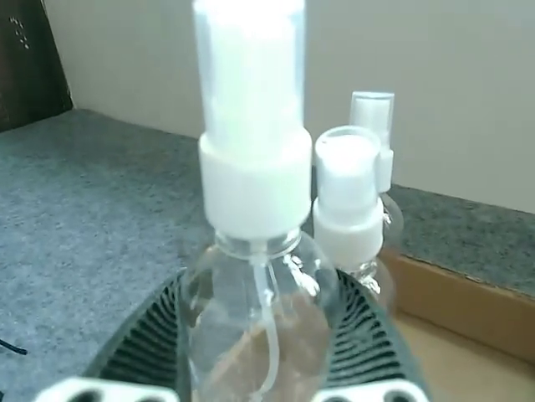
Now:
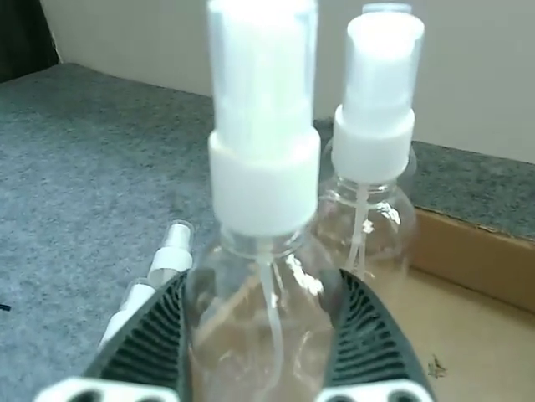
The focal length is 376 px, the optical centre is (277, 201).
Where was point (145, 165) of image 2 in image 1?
[154, 210]
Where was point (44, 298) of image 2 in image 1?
[59, 342]
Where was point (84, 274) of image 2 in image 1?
[97, 318]
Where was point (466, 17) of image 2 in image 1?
[452, 78]
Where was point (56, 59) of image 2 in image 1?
[70, 105]
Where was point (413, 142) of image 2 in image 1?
[407, 189]
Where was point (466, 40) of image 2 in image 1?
[453, 98]
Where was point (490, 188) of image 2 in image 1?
[480, 235]
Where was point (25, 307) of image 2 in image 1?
[41, 351]
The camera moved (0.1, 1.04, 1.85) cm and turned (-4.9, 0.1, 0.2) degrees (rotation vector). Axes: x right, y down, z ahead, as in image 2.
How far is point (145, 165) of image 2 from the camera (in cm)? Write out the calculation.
Same point in image 1: (154, 210)
Lens distortion: small
With the camera's turn undone = (154, 210) rotated by (4.9, -0.1, -0.2) degrees = (153, 178)
Disparity in y = 178 − 165 = 13 px
Pixels from centre = 178 − 201 = -23 px
Depth = (focal length × move down − pixels from centre × move ahead) / disparity = (376 × 1.04 − (-23) × 1.85) / 13 = (391.04 − (-42.55)) / 13 = 433.59 / 13 = 33.4 cm
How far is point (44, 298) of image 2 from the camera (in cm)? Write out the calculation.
Same point in image 1: (59, 342)
Lens distortion: small
With the camera's turn undone = (59, 342) rotated by (4.9, -0.1, -0.2) degrees = (65, 307)
Disparity in x = 65 − 44 = 21 px
Pixels from centre = 65 − 277 = -212 px
Depth = (focal length × move right − pixels from centre × move ahead) / disparity = (376 × 0.1 − (-212) × 1.85) / 21 = (37.6 − (-392.2)) / 21 = 429.8 / 21 = 20.5 cm
